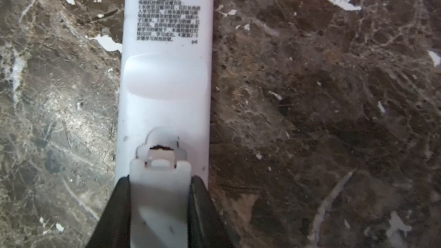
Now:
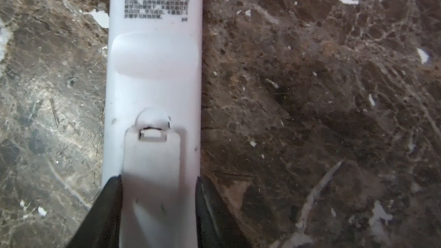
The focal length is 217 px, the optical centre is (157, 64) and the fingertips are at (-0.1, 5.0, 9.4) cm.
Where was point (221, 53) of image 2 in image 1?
[222, 68]
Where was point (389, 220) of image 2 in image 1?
[408, 232]
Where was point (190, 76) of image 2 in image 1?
[199, 96]
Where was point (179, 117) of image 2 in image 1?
[188, 136]
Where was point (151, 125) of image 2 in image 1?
[160, 143]
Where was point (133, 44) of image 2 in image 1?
[145, 65]
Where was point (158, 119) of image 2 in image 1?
[167, 138]
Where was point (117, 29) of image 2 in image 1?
[130, 51]
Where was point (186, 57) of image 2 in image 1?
[195, 78]
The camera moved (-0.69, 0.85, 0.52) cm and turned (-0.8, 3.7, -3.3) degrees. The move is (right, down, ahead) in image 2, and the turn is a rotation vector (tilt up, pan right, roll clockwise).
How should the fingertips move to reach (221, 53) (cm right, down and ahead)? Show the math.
Same point in image 1: (222, 68)
Lens distortion: small
With the camera's turn undone = (222, 68) rotated by (0.8, -3.7, 3.3) degrees = (207, 68)
Disparity in y = 68 − 53 = 15 px
Pixels from centre = 68 − 64 = 4 px
Depth = (focal length × move down − pixels from centre × move ahead) / disparity = (217 × 0.85 − 4 × 0.52) / 15 = (184.45 − 2.08) / 15 = 182.37 / 15 = 12.2 cm
Right of the camera = (x − centre x) × depth / focal length = (221 − 157) × 12.2 / 217 = 3.6 cm
Down from the camera = (y − centre y) × depth / focal length = (53 − 64) × 12.2 / 217 = -0.6 cm
From the fingertips = (right, down, depth) − fingertips = (3.6, -0.6, 12.2) − (-0.1, 5.0, 9.4) = (3.7, -5.6, 2.8) cm
Between the fingers? no
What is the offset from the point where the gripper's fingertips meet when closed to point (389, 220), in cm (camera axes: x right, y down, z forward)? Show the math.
Same point in image 1: (408, 232)
Lens distortion: small
With the camera's turn undone = (408, 232) rotated by (0.8, -3.7, 3.3) degrees = (366, 229)
Disparity in x = 366 − 389 = -23 px
Pixels from centre = 366 − 157 = 209 px
Depth = (focal length × move right − pixels from centre × move ahead) / disparity = (217 × (-0.69) − 209 × 0.52) / (-23) = (-149.73 − 108.68) / (-23) = -258.41 / (-23) = 11.2 cm
Right of the camera ≈ 12.1 cm
Down from the camera ≈ 7.5 cm
From the fingertips = (right, down, depth) − fingertips = (12.1, 7.5, 11.2) − (-0.1, 5.0, 9.4) = (12.2, 2.5, 1.8) cm
Between the fingers? no
